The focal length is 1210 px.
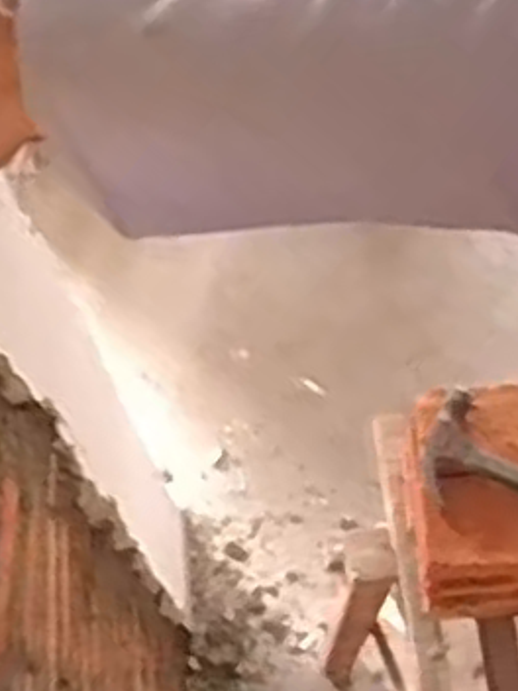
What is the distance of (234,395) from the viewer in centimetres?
238.3

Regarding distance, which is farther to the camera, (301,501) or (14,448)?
(301,501)

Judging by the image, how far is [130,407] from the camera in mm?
2312

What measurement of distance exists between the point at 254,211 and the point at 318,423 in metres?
1.98

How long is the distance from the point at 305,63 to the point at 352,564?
1105 mm

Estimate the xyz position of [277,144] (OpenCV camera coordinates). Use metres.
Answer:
(0.007, -0.070, 0.430)

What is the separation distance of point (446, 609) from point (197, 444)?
1084 mm

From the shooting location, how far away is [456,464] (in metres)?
1.22

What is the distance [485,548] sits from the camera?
3.945 ft

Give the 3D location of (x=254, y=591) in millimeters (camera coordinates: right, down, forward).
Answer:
(-9, 456, 2221)

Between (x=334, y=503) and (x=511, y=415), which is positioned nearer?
(x=511, y=415)

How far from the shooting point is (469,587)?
1.26m

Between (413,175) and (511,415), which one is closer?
(413,175)

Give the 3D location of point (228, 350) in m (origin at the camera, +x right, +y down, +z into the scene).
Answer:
(-0.059, 0.011, 2.383)

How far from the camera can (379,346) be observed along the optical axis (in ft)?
7.98

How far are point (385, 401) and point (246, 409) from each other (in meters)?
0.29

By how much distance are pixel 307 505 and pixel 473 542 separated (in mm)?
1084

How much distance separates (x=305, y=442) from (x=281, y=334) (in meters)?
0.22

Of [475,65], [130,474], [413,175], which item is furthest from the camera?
[130,474]

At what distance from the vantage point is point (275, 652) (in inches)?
85.50

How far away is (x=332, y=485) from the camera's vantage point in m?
2.27

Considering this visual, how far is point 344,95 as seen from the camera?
408mm

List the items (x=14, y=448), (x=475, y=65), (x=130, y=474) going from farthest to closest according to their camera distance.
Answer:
(x=130, y=474)
(x=14, y=448)
(x=475, y=65)
